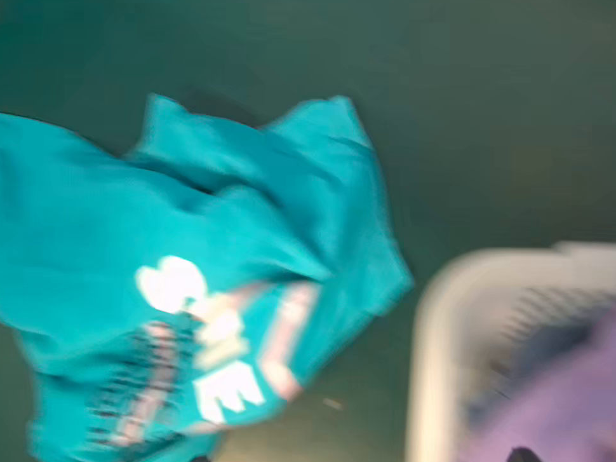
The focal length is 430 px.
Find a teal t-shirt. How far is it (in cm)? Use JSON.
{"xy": [167, 238], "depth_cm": 26.0}
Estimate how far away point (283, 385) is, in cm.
25.4
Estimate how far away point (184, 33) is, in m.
0.384
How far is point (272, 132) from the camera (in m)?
0.335
